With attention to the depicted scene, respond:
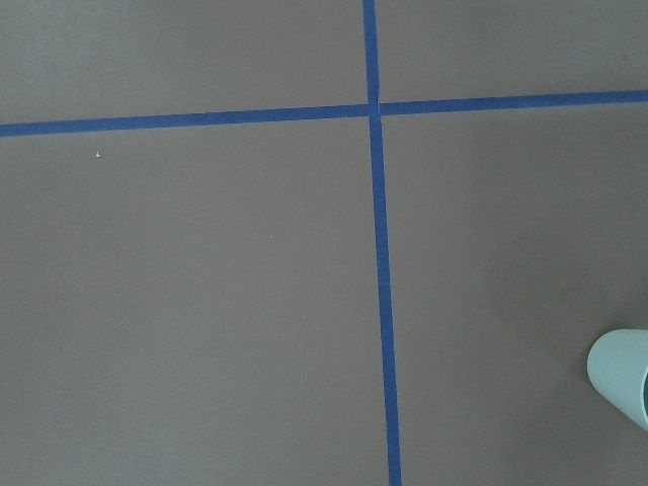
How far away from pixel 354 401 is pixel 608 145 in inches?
11.49

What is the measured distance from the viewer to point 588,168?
38.0 centimetres

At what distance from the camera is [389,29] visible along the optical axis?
0.383 m

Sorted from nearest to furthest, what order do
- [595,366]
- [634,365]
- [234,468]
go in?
1. [634,365]
2. [595,366]
3. [234,468]

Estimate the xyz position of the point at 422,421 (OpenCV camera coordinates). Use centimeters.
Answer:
(8.0, 14.3, 38.0)

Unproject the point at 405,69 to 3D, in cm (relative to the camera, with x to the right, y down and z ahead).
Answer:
(6.6, -14.3, 38.2)

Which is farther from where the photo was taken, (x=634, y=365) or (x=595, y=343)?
(x=595, y=343)

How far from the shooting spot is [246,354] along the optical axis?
0.383 m

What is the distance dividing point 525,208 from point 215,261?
0.840 feet

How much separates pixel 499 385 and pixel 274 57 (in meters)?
0.323

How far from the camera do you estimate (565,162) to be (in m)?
0.380

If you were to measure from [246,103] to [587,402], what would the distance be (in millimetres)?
368

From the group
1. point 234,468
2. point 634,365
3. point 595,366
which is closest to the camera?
point 634,365

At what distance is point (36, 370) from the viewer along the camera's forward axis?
38.5cm

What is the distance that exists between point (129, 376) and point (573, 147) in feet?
1.334

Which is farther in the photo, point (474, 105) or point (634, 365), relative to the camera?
point (474, 105)

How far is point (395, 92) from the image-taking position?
15.05 inches

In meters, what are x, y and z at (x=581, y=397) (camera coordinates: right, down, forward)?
(0.208, 0.123, 0.379)

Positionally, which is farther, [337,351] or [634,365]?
[337,351]

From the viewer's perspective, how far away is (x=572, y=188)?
1.246ft

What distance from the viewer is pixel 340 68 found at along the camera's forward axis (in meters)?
0.383

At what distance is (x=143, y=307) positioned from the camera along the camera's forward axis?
384mm

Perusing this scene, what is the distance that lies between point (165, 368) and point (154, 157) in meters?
0.172
